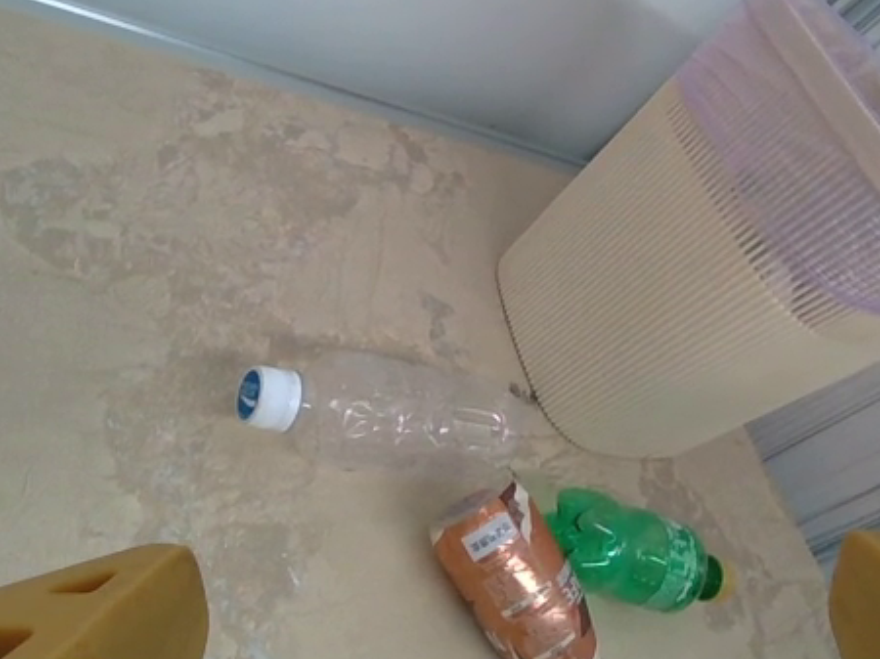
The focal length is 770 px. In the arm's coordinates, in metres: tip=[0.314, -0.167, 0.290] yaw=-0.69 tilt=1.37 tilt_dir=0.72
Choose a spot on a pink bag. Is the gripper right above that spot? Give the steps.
Pink bag: pixel (845, 124)
Spot straight below the gripper: below the picture
Offset right in the picture ≈ 0.206 m
Offset up in the picture ≈ 0.316 m
Picture right, in the arm's axes = (cos(yaw), sin(yaw)) = (cos(-0.69), sin(-0.69)) = (0.771, -0.637)
Picture up, in the arm's axes = (-sin(yaw), cos(yaw)) = (0.637, 0.771)
Move = offset right × picture right + offset up × picture up = 0.206 × (0.771, -0.637) + 0.316 × (0.637, 0.771) = (0.360, 0.112) m
Target = tip + move = (0.314, -0.167) + (0.360, 0.112) = (0.674, -0.055) m
Length of the move = √(0.360² + 0.112²) = 0.377 m
Lined up (within 0.02 m)? 0.377 ≥ 0.02, so no
